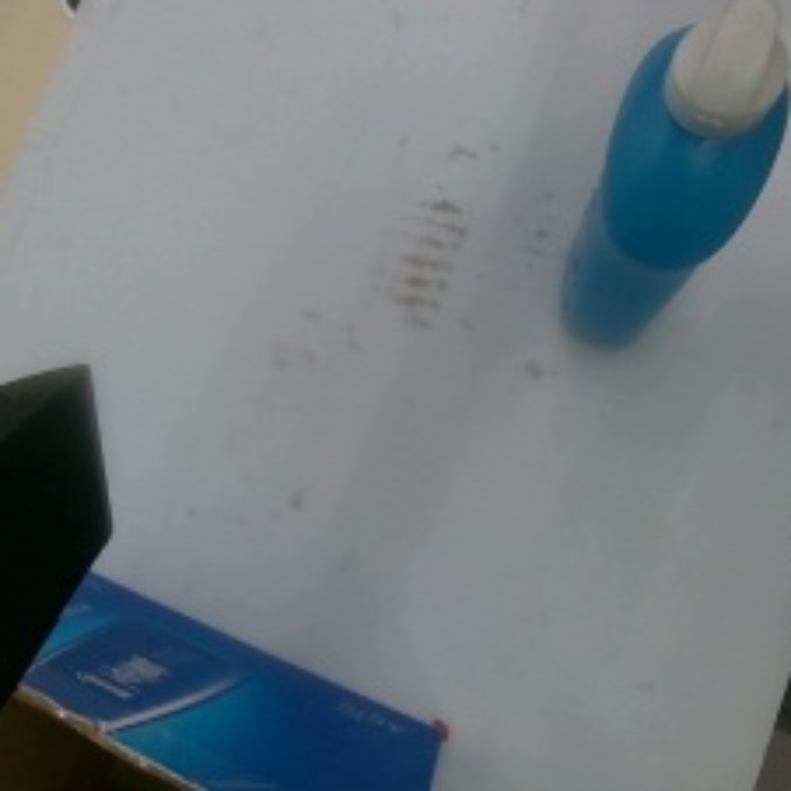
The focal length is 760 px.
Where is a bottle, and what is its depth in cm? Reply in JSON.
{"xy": [705, 106], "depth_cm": 22.1}
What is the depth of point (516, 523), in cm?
39.1
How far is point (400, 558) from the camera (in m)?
0.397
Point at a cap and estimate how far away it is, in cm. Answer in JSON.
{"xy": [729, 64], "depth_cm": 21.5}
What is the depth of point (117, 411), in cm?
43.2
